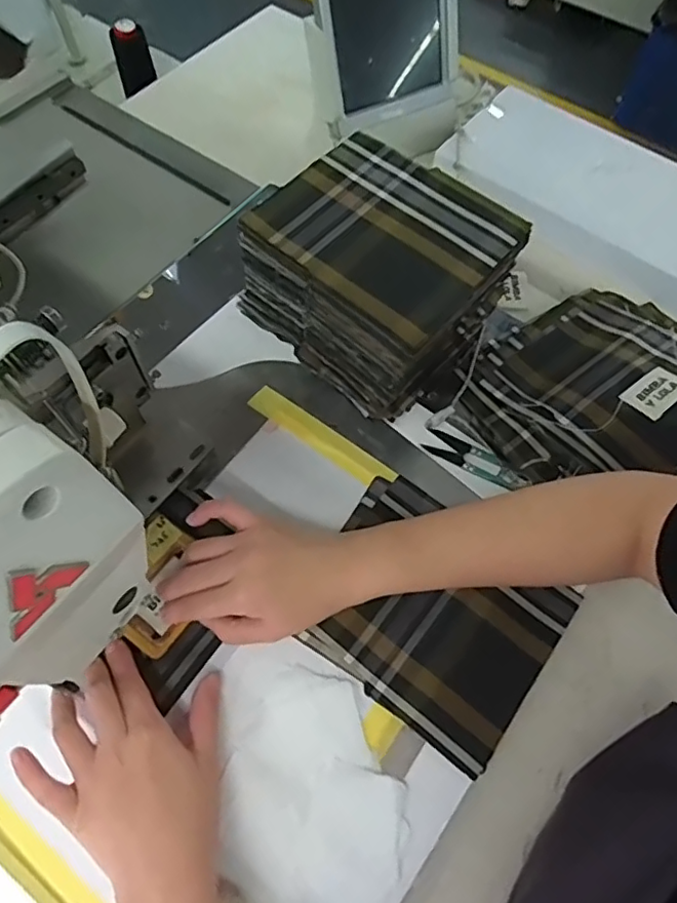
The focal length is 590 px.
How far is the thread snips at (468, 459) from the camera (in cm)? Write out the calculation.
Endpoints: (429, 433), (527, 481)
Physical size ~ 9.0 cm
Apparent size = sqrt((527 - 429)**2 + (481 - 433)**2) = 109 px
Depth = focal length * physical size / apparent size = 590 * 9.0 / 109 = 48.7 cm
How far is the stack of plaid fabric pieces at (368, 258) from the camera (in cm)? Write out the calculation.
Endpoints: (277, 190), (468, 349)
Physical size ~ 20.8 cm
Apparent size = sqrt((468 - 277)**2 + (349 - 190)**2) = 249 px
Depth = focal length * physical size / apparent size = 590 * 20.8 / 249 = 49.3 cm
